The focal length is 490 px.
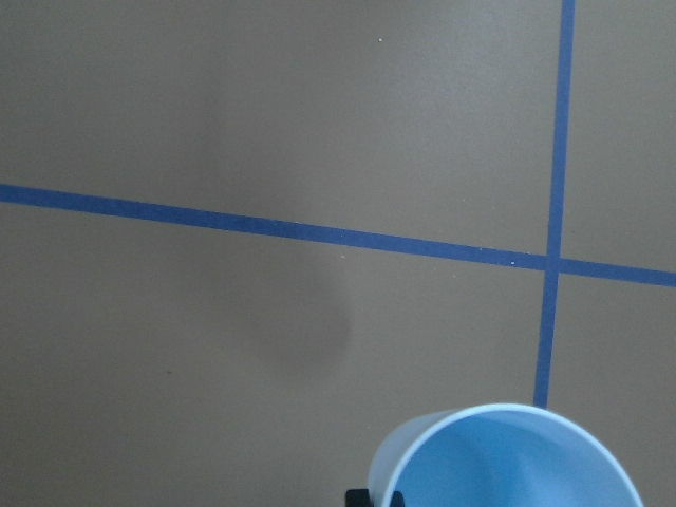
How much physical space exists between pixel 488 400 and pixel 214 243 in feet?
0.654

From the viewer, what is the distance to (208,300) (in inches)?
11.38

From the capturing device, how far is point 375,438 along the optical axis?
0.994 ft

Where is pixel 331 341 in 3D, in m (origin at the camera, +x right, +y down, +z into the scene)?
(-0.004, 0.053, 0.300)

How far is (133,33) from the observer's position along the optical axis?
28.7 centimetres

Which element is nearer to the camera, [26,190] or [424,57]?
[26,190]

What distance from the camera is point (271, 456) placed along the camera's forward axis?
292mm

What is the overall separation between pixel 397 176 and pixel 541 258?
0.111m

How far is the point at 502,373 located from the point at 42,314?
279mm

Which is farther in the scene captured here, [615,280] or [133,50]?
[615,280]

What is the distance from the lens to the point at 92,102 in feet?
0.925

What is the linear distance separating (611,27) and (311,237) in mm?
257

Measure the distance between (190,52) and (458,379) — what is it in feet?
0.855

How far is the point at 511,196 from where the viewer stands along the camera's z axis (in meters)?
0.324

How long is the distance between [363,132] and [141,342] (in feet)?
0.603

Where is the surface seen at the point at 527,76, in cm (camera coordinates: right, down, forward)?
(12.7, -12.0, 32.8)

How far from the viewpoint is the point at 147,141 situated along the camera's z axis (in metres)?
0.286

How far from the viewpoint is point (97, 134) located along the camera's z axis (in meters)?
0.282

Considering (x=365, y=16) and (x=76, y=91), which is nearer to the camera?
(x=76, y=91)

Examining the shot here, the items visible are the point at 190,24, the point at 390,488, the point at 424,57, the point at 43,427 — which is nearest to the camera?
the point at 390,488

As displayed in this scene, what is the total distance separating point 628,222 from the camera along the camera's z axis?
33.8 cm

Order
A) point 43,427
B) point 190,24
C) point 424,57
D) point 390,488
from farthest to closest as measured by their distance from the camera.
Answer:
point 424,57
point 190,24
point 43,427
point 390,488

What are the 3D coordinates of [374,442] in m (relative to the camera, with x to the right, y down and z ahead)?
(0.022, 0.115, 0.303)
